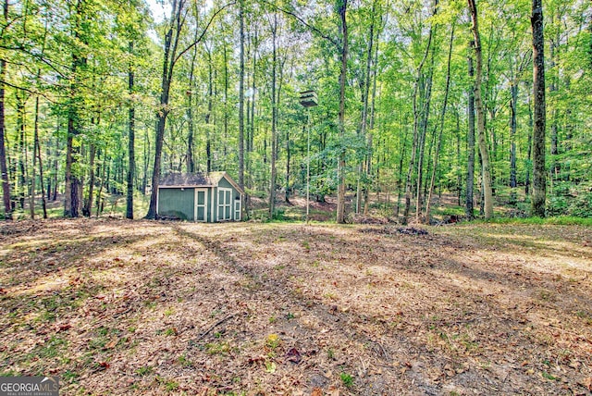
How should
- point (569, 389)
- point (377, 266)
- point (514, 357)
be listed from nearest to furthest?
point (569, 389)
point (514, 357)
point (377, 266)

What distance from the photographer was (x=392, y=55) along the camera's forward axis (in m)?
13.5

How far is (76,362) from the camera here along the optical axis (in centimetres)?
232

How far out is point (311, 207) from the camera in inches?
773

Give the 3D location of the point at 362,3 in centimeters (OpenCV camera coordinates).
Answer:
(274, -806, 1066)

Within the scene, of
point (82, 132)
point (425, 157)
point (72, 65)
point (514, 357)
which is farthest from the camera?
point (425, 157)

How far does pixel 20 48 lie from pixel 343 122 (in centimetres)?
837

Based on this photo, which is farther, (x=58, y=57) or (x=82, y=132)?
(x=82, y=132)

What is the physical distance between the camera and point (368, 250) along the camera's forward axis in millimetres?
5496

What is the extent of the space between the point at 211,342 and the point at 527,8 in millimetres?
17196

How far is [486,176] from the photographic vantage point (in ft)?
30.7

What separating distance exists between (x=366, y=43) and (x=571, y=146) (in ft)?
39.8

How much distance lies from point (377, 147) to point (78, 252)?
62.0 ft

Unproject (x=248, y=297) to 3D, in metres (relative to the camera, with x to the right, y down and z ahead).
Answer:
(-0.63, 1.31, 3.38)

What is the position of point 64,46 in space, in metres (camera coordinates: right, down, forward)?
(-6.65, -4.34, 7.39)

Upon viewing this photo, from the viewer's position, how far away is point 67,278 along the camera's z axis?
153 inches

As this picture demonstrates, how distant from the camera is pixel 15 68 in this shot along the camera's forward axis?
6621 mm

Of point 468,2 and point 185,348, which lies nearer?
point 185,348

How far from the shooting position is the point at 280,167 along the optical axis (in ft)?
69.3

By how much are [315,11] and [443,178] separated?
54.9ft

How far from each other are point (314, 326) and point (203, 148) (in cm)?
2042

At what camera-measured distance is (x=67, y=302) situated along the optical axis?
3.25 metres

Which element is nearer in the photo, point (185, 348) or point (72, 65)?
point (185, 348)
